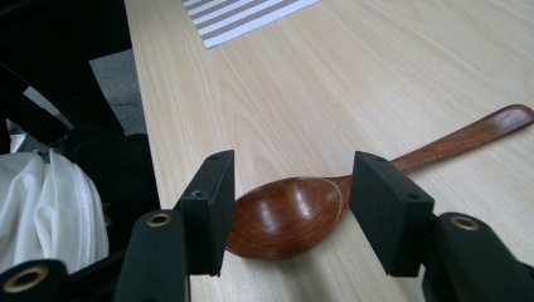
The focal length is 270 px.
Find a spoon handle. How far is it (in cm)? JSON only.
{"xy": [513, 117], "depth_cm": 15.2}
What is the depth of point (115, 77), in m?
1.376
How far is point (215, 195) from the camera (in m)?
0.075
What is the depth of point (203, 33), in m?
0.273
